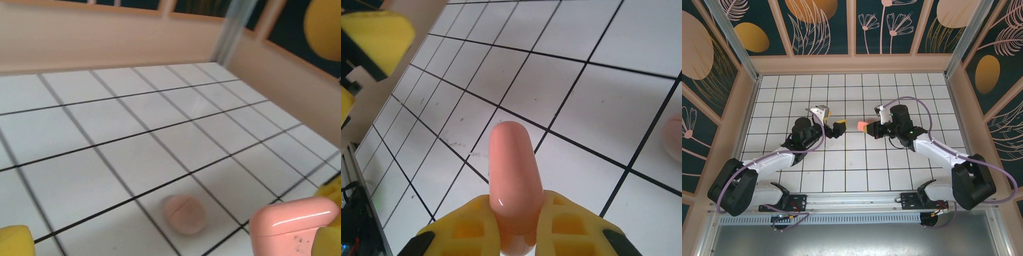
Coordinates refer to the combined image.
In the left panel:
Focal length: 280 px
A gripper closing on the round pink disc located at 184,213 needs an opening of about 0.05 meters.
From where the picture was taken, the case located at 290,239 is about 0.16 meters away.
